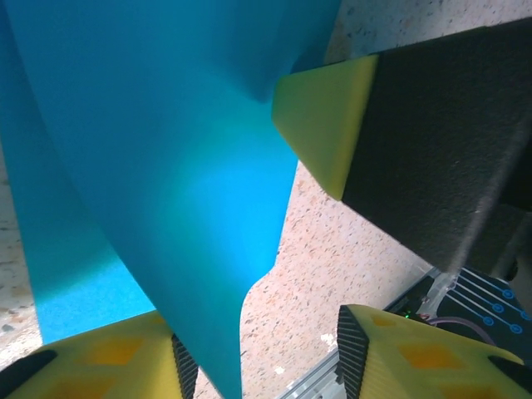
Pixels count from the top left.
**Question:** Is the base rail located at <312, 378> left or right of the gripper, and by how much?
[A] 4.1 cm to the left [B] 4.1 cm to the right
**Answer:** [B] 4.1 cm to the right

**Question:** How far is the base rail located at <312, 378> displaced vertically from the end effector's aim, in the end effector frame?
[A] 22.2 cm up [B] 22.2 cm down
**Answer:** [B] 22.2 cm down

